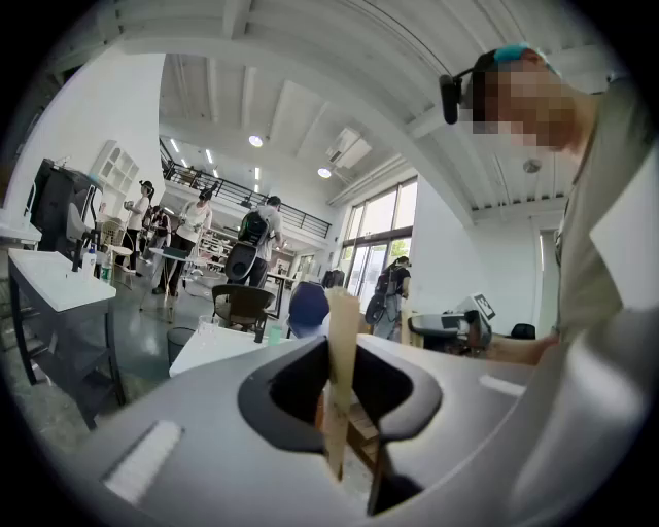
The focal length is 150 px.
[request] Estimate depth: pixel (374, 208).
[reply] 515.6cm.
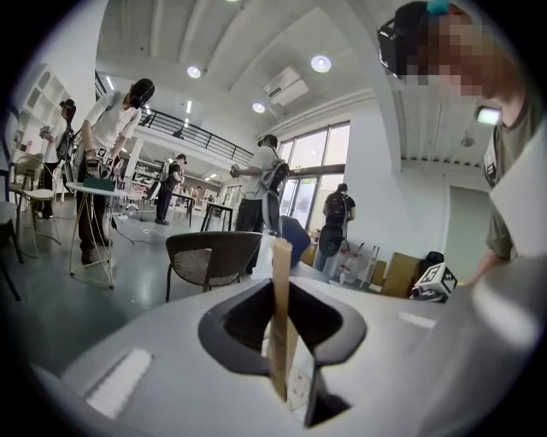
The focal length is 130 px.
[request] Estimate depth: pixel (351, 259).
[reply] 209.9cm.
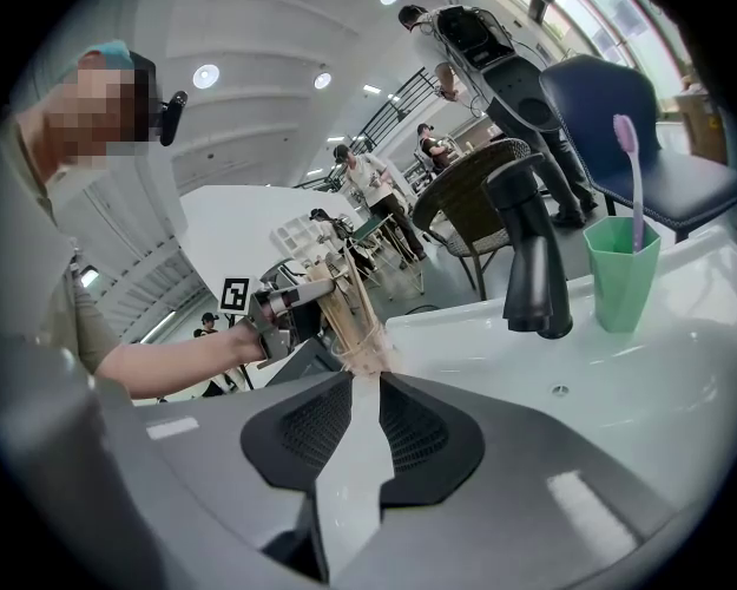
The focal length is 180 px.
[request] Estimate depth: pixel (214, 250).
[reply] 211.1cm.
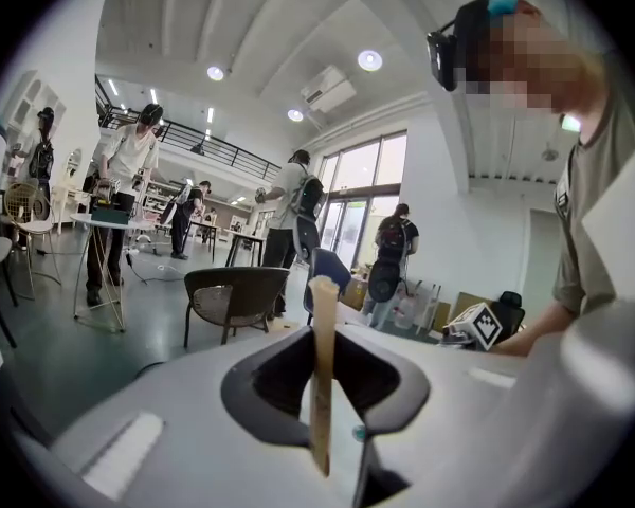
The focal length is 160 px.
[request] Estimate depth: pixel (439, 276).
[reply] 222.0cm.
